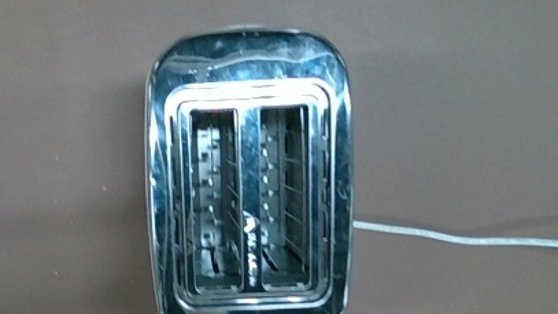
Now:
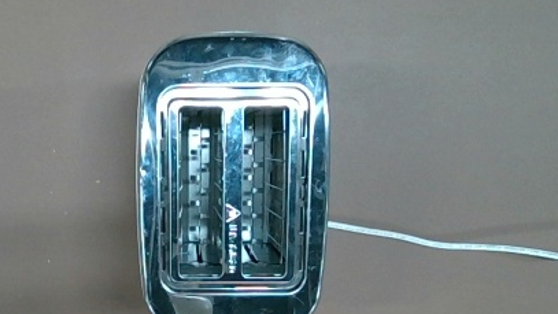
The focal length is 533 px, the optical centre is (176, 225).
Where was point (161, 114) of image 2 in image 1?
[170, 118]
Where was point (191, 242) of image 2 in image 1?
[204, 248]
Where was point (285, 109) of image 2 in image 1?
[303, 106]
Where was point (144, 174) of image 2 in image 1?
[155, 183]
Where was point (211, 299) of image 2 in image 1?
[231, 313]
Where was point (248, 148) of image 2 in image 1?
[263, 149]
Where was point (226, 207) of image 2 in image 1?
[244, 215]
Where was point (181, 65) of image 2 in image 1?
[189, 62]
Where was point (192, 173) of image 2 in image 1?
[203, 176]
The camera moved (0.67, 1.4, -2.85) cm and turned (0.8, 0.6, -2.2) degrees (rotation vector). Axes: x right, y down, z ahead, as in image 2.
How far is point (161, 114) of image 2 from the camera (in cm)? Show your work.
In image 1: (170, 118)
Lens distortion: small
Without the rotation = (170, 118) rotated by (-0.8, -0.6, 2.2) degrees = (168, 125)
Parallax in y = 125 - 114 = 11 px
Pixels from centre = 125 - 225 = -100 px
Depth = (focal length * move down - pixels from centre * move ahead) / parallax = (533 * 1.4 - (-100) * (-2.85)) / 11 = (746.2 - 285) / 11 = 461.2 / 11 = 41.9 cm
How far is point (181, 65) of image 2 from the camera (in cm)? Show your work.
In image 1: (189, 62)
Lens distortion: small
Without the rotation = (189, 62) rotated by (-0.8, -0.6, 2.2) degrees = (189, 71)
Parallax in x = 189 - 181 = 8 px, too small to triangulate
Estimated depth: about 40.9 cm
